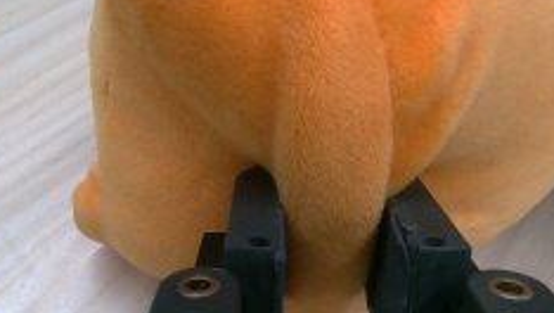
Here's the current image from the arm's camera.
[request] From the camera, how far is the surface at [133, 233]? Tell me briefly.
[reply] From the lens, the surface at [133, 233] is about 109mm away.
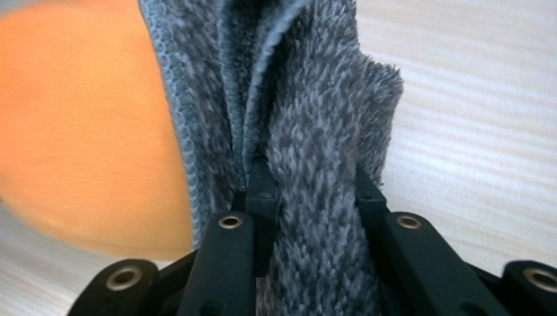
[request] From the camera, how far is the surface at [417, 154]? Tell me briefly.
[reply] From the lens, the surface at [417, 154] is about 182mm away.
